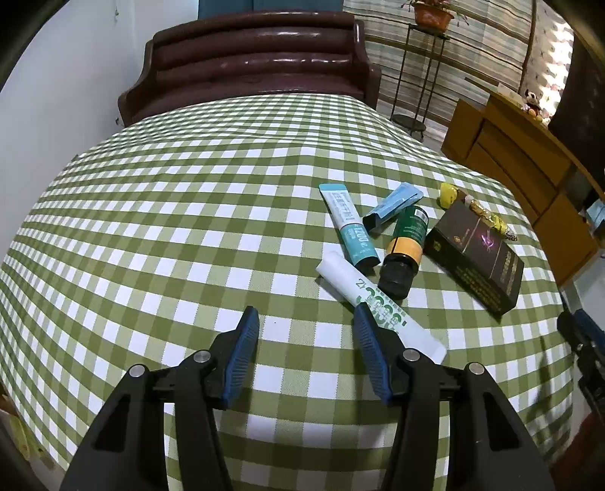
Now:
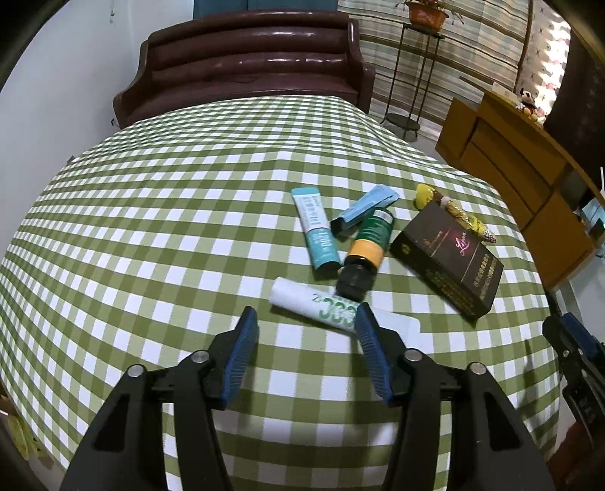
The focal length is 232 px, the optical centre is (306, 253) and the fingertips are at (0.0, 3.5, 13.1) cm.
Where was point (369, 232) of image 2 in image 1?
[411, 230]
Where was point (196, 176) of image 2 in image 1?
[215, 170]
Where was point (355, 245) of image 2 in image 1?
[397, 243]
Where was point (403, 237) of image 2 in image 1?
[435, 234]
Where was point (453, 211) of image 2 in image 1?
[476, 210]
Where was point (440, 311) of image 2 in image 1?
[469, 307]
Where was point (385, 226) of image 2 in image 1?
[423, 225]
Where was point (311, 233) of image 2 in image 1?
[346, 228]
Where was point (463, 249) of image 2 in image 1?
[489, 246]
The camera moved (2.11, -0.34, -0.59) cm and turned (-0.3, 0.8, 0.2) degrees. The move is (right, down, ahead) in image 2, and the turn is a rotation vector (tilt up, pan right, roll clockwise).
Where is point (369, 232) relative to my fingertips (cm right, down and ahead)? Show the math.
Same point in image 1: (411, 230)
Lens distortion: too large to triangulate
Depth: about 15.2 cm
Right of the camera: about 4.3 cm
Down from the camera: about -1.4 cm
Offset = (right, down, depth) - fingertips = (4.3, -1.4, 15.2) - (0.0, 3.5, 13.1) = (4.3, -4.9, 2.1) cm
Would the fingertips close on that exact spot? no
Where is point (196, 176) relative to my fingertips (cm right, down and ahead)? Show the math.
Same point in image 1: (215, 170)
Lens distortion: too large to triangulate
Depth: about 21.2 cm
Right of the camera: about -11.5 cm
Down from the camera: about -8.0 cm
Offset = (right, down, depth) - fingertips = (-11.5, -8.0, 21.2) - (0.0, 3.5, 13.1) = (-11.5, -11.5, 8.1) cm
Would the fingertips close on that exact spot? no
